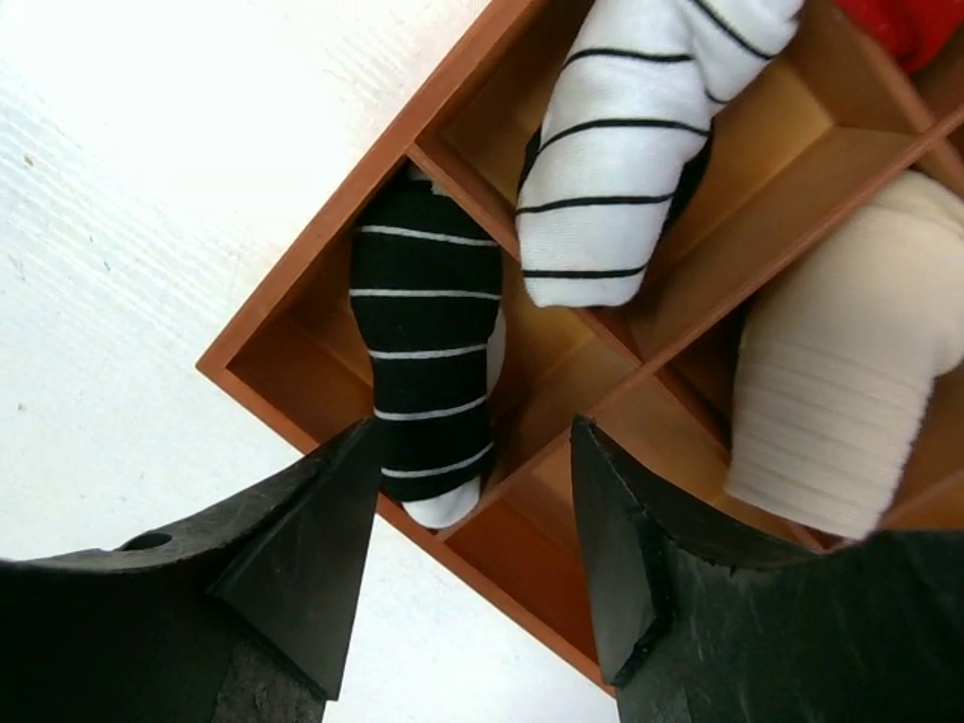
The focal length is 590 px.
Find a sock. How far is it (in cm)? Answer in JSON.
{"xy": [651, 68], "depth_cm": 12.5}
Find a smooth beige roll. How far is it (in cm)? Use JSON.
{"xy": [851, 335], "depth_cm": 14.2}
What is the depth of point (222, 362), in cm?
16.6
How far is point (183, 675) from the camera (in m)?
0.06
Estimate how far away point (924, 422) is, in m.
0.17
